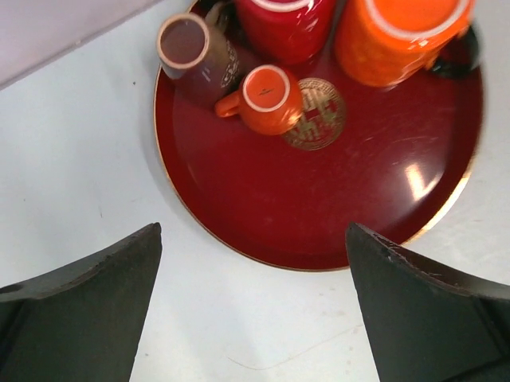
To align with the gripper, the large orange mug at (394, 40) must be shifted in the image frame to the left.
Toward the red mug at (285, 28), the small orange cup at (268, 95) must move in the image in this vertical direction: up.
In the frame, the brown cup at (195, 56) relative to the large orange mug at (394, 40) is on the left.
